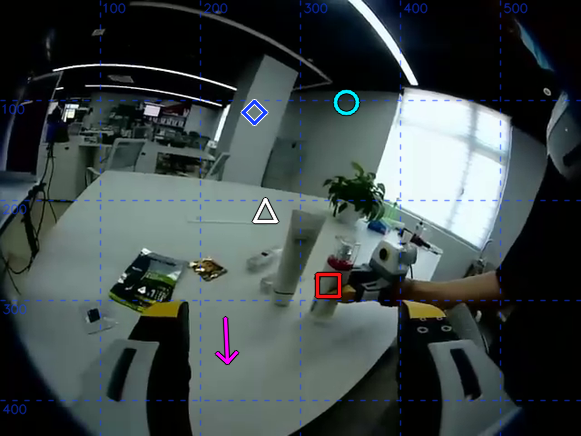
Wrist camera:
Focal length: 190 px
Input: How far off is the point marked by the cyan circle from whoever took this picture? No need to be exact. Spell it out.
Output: two hundred eighty-three centimetres
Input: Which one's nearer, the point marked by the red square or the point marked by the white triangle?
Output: the point marked by the red square
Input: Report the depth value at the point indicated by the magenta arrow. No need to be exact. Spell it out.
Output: nineteen centimetres
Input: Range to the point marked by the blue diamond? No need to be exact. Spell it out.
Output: two hundred sixty-seven centimetres
